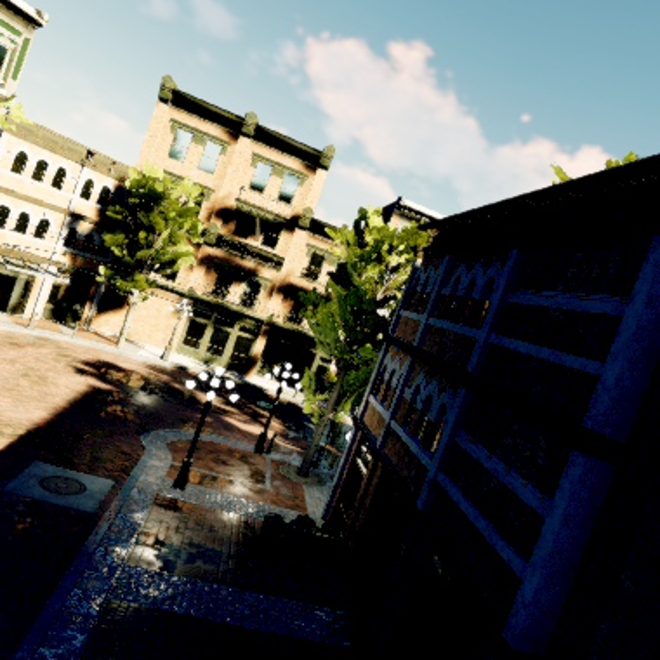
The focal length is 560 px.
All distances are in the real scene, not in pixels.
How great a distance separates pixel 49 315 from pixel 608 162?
99.6 feet

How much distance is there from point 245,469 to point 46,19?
76.1 feet

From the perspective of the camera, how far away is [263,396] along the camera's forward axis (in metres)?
32.8

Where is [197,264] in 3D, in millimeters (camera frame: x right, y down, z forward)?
(-7999, -3968, 35222)

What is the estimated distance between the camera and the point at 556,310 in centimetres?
840

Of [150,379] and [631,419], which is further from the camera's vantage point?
[150,379]

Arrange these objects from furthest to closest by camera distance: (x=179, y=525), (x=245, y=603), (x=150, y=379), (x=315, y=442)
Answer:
(x=150, y=379), (x=315, y=442), (x=179, y=525), (x=245, y=603)

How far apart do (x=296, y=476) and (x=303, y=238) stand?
62.0 feet

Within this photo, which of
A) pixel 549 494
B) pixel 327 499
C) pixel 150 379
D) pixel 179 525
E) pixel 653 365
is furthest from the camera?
pixel 150 379

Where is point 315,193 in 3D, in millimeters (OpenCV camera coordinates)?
(-782, -8609, 35615)

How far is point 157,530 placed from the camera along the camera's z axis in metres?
13.7

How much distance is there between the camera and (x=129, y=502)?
14601 mm

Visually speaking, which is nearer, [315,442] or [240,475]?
[240,475]

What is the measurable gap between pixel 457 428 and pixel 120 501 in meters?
9.06

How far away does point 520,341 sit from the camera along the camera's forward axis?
9.03m

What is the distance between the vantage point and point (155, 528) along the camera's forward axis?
13763 mm

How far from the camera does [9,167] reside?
28926 mm

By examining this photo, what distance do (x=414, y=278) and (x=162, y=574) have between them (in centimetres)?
1038

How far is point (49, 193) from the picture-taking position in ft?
101

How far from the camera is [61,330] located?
31.6 metres

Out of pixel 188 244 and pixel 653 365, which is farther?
pixel 188 244

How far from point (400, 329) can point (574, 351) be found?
924 centimetres

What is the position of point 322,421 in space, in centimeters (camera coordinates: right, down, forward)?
(-21, 341, 2075)
